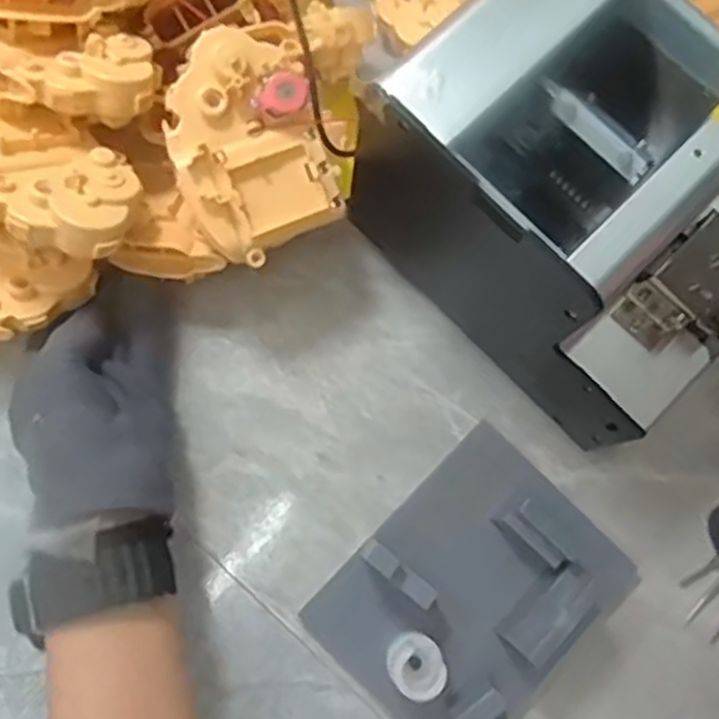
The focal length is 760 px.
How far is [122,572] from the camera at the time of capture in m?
0.30

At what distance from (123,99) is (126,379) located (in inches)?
5.17

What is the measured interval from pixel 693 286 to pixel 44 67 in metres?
0.30

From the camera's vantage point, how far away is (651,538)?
15.92 inches

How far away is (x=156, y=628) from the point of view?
31.6 centimetres

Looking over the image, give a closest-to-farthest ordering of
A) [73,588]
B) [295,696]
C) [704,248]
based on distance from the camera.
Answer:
1. [73,588]
2. [704,248]
3. [295,696]

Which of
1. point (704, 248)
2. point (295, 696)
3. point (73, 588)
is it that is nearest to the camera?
point (73, 588)

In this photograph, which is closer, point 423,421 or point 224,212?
point 224,212

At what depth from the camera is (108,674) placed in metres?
0.30

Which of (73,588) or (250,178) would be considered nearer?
(73,588)

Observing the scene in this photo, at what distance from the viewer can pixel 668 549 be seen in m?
0.40

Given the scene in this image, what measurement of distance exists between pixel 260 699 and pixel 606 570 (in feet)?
0.61

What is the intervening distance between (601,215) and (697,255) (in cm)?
4.8

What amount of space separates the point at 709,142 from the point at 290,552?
0.881ft

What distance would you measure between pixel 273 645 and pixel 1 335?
202 mm

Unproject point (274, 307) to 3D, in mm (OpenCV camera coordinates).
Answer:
(-47, -29, 415)

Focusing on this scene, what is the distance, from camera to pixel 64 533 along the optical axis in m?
0.30

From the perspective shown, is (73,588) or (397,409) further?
(397,409)

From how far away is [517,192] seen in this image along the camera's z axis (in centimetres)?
37.0

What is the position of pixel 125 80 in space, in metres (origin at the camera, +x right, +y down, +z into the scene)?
(-0.107, -0.127, 0.341)

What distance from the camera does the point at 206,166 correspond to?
0.34 meters

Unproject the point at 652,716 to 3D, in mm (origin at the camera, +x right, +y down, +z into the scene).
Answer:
(146, 178, 385)

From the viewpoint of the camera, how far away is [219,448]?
39.8 cm
